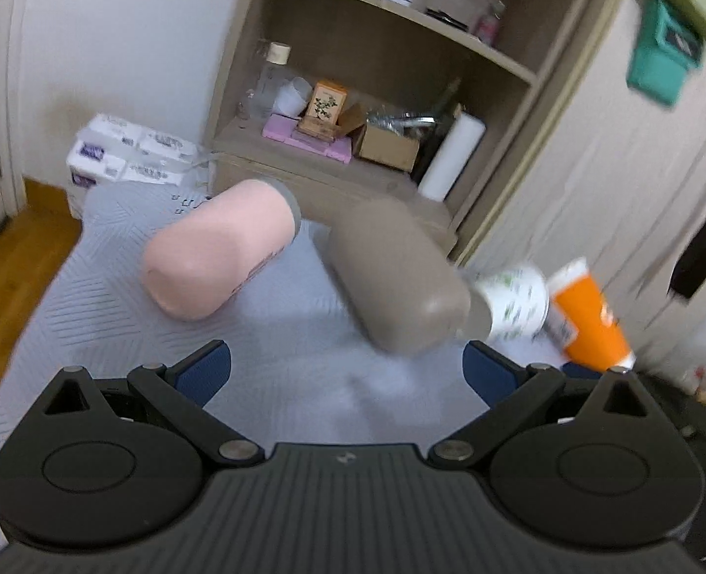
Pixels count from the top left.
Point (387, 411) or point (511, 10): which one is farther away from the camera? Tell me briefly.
My answer is point (511, 10).
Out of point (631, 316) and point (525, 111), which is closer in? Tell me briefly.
Point (525, 111), I think.
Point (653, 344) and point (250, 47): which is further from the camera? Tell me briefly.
Point (653, 344), I'd say.
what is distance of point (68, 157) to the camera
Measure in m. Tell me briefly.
Point (68, 157) sits about 0.583 meters away.
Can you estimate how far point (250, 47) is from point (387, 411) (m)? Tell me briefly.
Straight line: 0.608 meters.
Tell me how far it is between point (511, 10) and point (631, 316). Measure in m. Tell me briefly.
About 0.845 meters.
